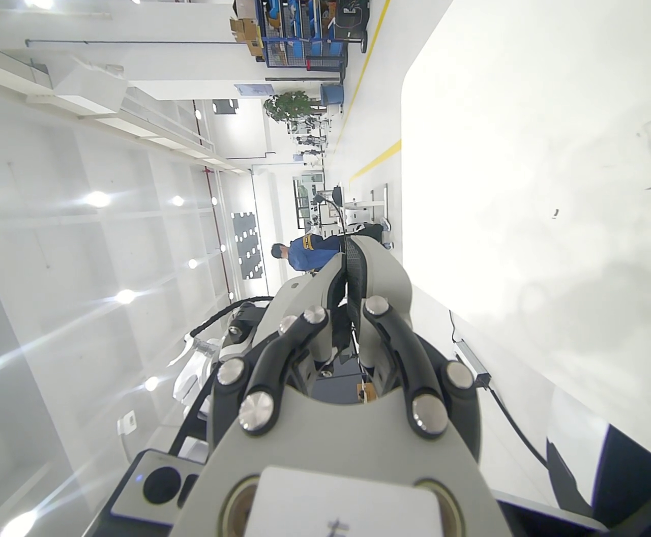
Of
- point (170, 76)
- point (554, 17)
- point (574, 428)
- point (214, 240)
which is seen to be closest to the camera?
point (554, 17)

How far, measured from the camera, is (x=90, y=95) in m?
3.880

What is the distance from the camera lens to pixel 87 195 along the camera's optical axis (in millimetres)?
4162

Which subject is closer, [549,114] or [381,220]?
[549,114]

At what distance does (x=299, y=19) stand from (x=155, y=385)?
7317 mm

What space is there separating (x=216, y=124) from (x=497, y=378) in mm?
8576

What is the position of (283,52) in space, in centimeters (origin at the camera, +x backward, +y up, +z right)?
(-416.1, 364.8, -112.9)

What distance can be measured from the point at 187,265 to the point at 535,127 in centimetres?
709.7

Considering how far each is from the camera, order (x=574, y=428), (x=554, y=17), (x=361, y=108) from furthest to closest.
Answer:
(x=361, y=108), (x=574, y=428), (x=554, y=17)

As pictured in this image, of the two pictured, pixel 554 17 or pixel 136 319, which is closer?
pixel 554 17

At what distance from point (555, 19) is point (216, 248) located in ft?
26.323

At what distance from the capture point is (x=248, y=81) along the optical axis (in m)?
4.490

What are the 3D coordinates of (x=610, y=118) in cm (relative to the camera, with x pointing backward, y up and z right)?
(-20.4, 12.0, 24.0)

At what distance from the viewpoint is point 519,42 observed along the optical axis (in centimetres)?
28.2

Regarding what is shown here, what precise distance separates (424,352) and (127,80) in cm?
670.4

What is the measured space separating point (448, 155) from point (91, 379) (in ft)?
19.455

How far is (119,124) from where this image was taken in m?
4.642

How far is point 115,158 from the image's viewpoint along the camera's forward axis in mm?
4737

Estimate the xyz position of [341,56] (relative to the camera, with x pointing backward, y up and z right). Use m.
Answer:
(-4.265, 3.675, -0.077)

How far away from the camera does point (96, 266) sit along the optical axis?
13.519 feet

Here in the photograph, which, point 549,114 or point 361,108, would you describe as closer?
point 549,114

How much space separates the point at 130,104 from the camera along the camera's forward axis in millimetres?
4689

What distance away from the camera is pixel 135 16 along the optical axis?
4007 millimetres
